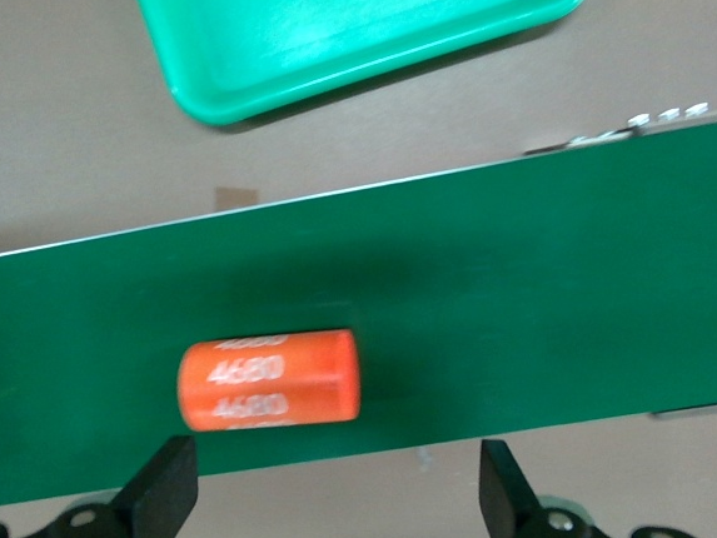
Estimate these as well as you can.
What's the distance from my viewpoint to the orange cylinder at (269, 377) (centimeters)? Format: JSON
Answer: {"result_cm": 22.5}
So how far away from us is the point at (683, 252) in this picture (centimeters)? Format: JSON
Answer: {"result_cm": 24.3}
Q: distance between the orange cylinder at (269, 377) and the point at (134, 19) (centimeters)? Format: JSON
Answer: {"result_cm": 24.2}
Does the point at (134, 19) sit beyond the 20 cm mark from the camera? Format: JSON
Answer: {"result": true}
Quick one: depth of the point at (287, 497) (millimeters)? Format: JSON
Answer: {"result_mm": 367}
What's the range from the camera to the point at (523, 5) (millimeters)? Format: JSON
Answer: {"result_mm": 275}
